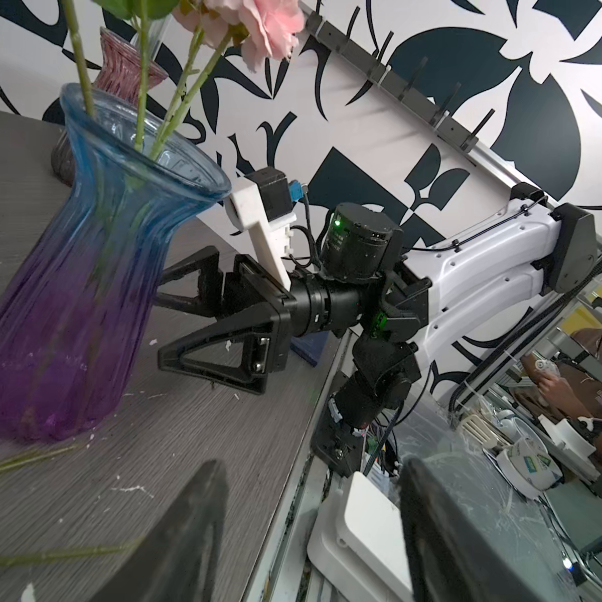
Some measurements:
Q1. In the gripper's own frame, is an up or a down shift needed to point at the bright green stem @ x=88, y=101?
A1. up

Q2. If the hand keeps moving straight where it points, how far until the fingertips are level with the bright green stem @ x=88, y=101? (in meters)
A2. 0.146 m

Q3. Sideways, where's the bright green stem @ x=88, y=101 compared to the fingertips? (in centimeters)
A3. 11.8 cm left

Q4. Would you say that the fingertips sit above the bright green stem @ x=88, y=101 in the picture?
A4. no

